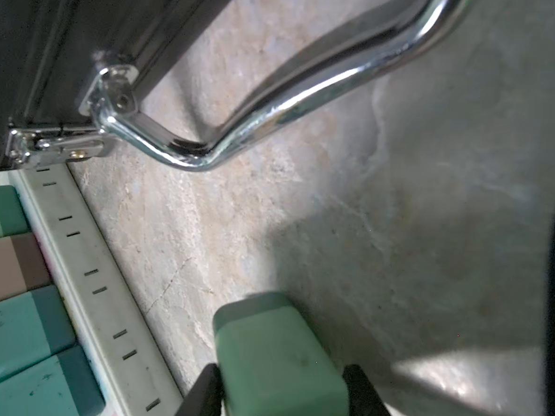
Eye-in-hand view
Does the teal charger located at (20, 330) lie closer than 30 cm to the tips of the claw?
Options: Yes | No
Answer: Yes
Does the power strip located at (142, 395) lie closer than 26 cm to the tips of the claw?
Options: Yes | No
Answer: Yes
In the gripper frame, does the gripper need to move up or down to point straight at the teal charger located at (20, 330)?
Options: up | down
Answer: down
